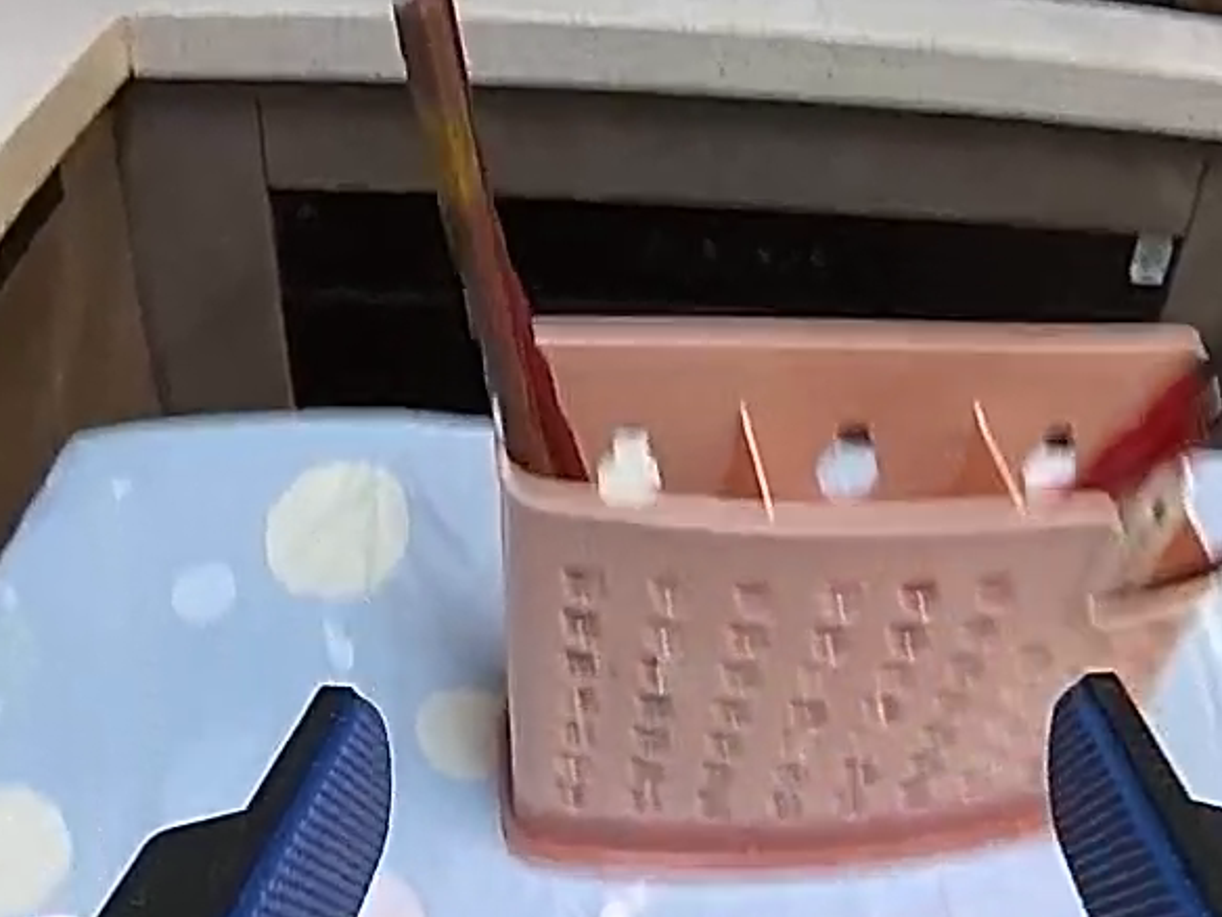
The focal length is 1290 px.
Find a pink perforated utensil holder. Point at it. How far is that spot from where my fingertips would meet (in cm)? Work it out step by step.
Where the fingertips would meet: at (707, 694), depth: about 13.1 cm
Pink perforated utensil holder: at (748, 666), depth: about 30.1 cm
Ahead = object depth - fingertip depth = 30.1 - 13.1 = 17.0 cm
Right of the fingertips: about 0.9 cm
Down from the fingertips: about 3.9 cm
Distance = sqrt(ahead^2 + right^2 + down^2) = sqrt(17.0^2 + 0.9^2 + 3.9^2) = 17.5 cm
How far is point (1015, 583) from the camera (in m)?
0.291
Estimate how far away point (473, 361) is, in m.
0.852
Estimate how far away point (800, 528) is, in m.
0.267
